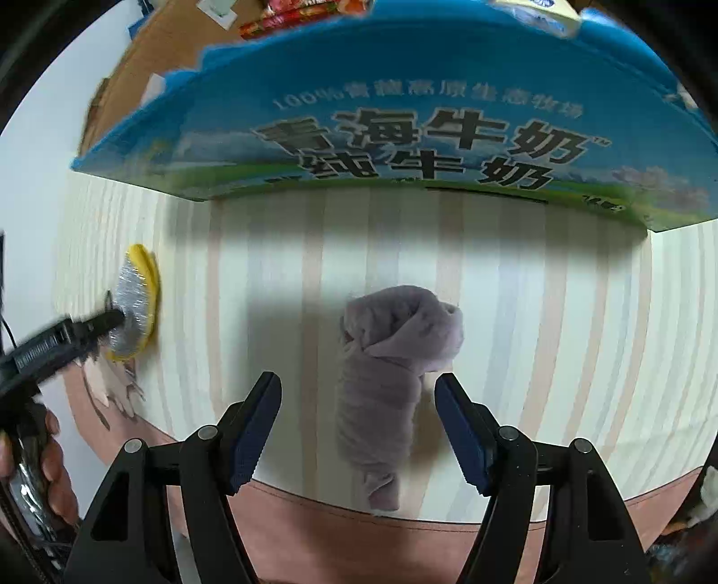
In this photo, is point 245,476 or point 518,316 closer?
point 245,476

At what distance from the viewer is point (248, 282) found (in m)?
0.177

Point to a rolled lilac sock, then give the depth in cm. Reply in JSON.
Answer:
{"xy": [386, 382], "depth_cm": 13.0}

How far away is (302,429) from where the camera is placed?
17.6 centimetres

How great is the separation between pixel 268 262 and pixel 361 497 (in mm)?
180

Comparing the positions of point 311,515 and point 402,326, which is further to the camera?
point 311,515

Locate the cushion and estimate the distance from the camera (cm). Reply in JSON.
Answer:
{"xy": [135, 310], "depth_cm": 17.6}

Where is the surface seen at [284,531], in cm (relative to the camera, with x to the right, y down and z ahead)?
(-6.9, 21.5, 19.3)

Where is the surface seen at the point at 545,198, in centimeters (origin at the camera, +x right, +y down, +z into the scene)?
(10.7, -6.1, 12.1)

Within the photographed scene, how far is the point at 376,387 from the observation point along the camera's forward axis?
0.132 metres

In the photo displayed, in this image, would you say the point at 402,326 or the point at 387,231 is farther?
the point at 387,231

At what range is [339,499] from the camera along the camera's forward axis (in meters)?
0.174

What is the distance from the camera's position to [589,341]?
0.409ft

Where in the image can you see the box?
(404, 135)

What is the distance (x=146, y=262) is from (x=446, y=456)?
0.884 ft

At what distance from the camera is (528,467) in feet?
0.180

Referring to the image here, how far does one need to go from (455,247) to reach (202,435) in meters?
0.145

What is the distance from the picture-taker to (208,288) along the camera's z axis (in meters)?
0.187

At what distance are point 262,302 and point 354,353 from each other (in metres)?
0.078

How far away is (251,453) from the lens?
78 mm
